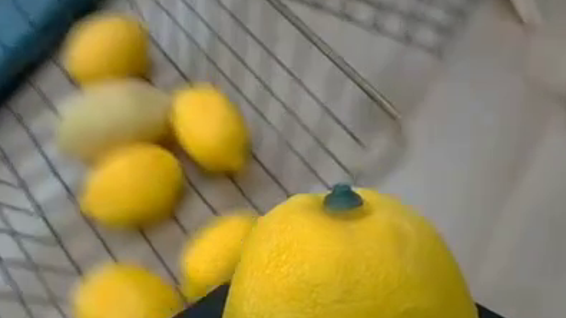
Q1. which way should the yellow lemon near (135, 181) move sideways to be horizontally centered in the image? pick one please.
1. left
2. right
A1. 2

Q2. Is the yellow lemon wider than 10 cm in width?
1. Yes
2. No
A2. 2

